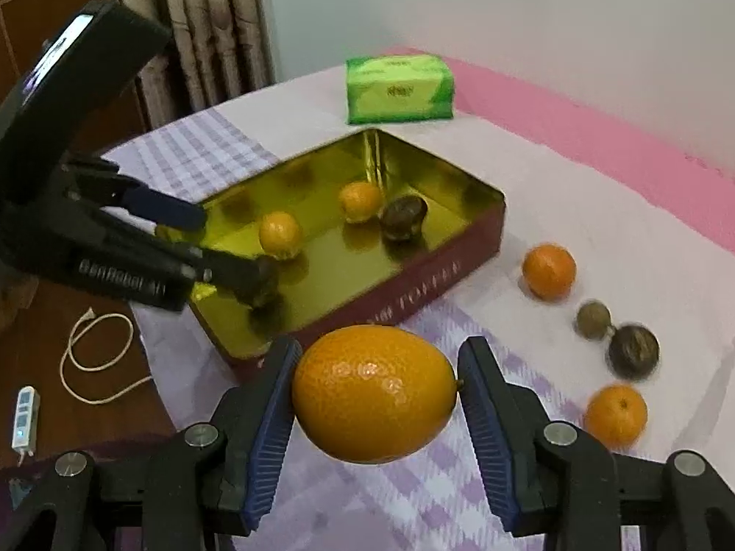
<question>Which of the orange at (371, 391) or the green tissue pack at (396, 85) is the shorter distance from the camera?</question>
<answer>the orange</answer>
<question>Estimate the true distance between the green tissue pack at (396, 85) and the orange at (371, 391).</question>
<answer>48.0 cm</answer>
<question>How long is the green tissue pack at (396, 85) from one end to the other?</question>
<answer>13.0 cm</answer>
